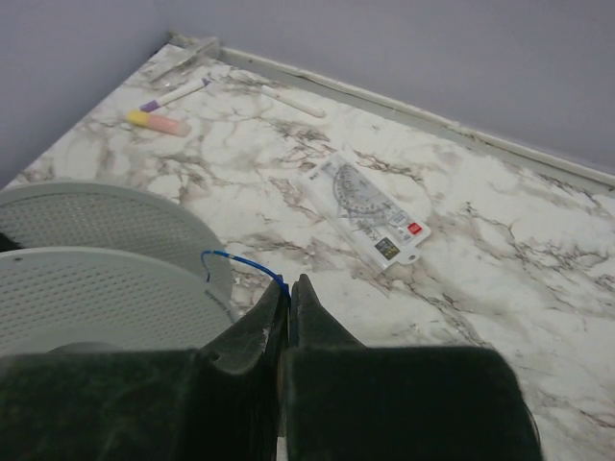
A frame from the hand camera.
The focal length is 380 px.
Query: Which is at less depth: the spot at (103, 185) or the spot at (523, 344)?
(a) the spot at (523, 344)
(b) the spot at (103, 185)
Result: (b)
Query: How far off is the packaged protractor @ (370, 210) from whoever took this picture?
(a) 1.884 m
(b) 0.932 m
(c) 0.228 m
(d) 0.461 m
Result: (d)
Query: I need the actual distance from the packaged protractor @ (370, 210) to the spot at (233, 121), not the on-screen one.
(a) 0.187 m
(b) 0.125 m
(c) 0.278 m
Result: (c)
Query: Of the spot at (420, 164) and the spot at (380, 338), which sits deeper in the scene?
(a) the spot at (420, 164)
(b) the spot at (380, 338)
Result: (a)
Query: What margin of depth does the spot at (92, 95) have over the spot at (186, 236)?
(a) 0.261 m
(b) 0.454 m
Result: (b)
